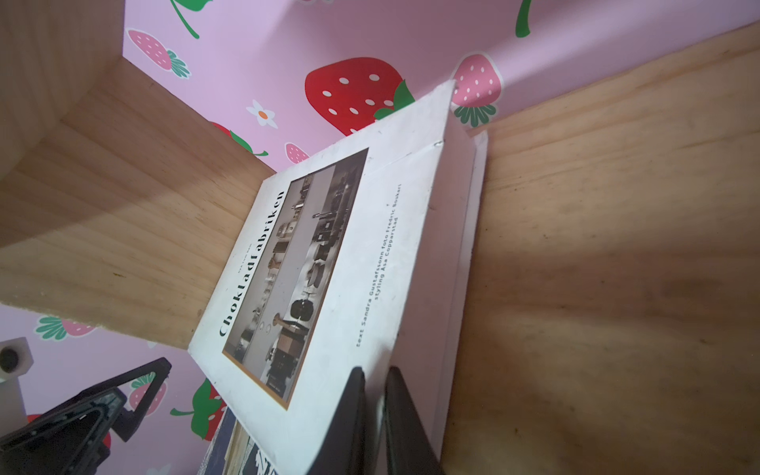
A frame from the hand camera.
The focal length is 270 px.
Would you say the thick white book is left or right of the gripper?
Left, that's it.

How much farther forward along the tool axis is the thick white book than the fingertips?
Approx. 1.9 in.

